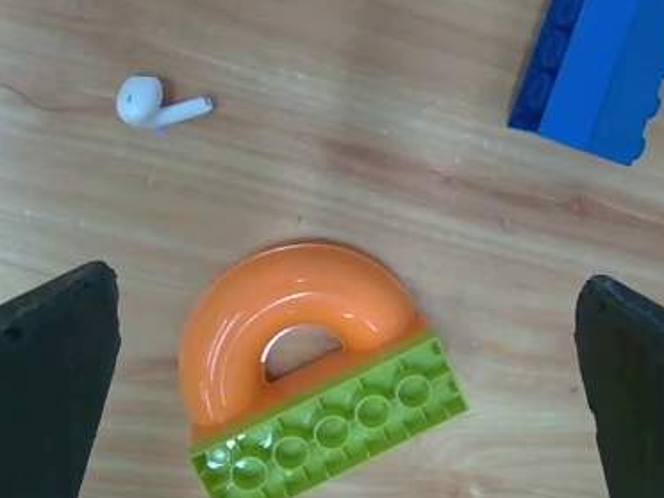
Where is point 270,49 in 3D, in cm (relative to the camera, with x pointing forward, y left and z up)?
(27.5, 2.2, 7.3)

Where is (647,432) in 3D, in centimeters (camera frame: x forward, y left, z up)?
(10.7, -4.5, -2.6)

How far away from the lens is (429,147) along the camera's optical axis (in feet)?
0.954

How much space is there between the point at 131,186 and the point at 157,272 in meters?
0.033

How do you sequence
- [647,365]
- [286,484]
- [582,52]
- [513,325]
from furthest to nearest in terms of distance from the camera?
[513,325]
[286,484]
[582,52]
[647,365]

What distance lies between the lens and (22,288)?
0.931ft

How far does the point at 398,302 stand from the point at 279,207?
5.7cm

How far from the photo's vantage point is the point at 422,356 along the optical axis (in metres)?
0.277

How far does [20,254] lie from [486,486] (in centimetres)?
20.7

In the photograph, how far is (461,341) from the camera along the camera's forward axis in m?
0.311

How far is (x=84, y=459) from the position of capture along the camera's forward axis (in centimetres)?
13.6

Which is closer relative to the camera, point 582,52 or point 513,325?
point 582,52

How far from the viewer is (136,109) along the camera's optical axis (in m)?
0.263

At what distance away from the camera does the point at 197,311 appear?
11.38 inches

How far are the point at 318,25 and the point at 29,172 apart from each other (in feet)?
0.378

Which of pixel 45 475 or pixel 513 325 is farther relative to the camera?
pixel 513 325

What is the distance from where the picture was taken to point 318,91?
28.1 centimetres

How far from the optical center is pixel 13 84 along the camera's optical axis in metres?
0.267

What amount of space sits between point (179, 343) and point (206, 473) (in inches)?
1.94

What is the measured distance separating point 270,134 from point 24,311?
0.170 meters

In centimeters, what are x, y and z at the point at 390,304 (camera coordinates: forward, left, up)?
(28.7, -2.2, -2.0)

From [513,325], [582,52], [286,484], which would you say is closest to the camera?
[582,52]

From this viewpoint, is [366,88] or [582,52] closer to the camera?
[582,52]
